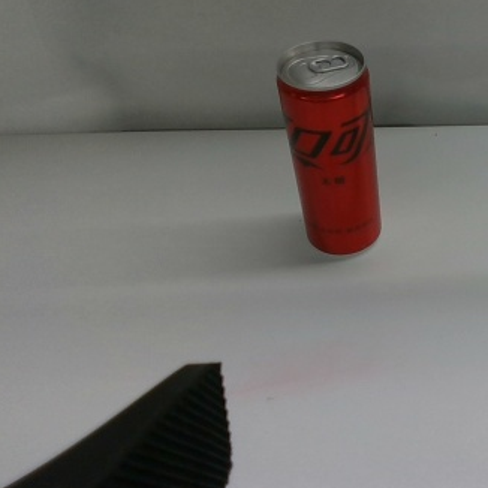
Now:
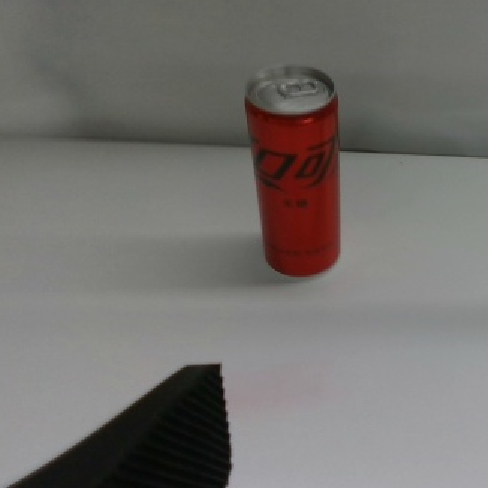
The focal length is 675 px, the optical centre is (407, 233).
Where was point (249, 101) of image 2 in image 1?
[280, 79]
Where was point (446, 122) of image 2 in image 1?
[480, 89]
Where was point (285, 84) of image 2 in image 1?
[315, 60]
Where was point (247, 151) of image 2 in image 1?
[284, 132]
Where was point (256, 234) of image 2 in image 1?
[297, 214]
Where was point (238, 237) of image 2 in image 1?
[280, 218]
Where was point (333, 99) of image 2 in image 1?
[363, 72]
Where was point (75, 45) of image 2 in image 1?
[108, 38]
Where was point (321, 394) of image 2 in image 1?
[370, 368]
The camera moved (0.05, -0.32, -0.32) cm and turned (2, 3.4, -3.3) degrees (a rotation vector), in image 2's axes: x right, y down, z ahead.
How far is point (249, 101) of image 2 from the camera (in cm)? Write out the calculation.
Same point in image 1: (280, 79)
Lens distortion: small
Corrected for the turn = (280, 79) rotated by (-2, -3.4, 3.3) degrees = (248, 94)
Disparity in y = 94 - 101 = -7 px, too small to triangulate
Depth: about 40.6 cm
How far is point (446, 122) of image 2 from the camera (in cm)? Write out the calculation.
Same point in image 1: (480, 89)
Lens distortion: small
Corrected for the turn = (480, 89) rotated by (-2, -3.4, 3.3) degrees = (447, 117)
Disparity in y = 117 - 122 = -5 px, too small to triangulate
Depth: about 64.1 cm
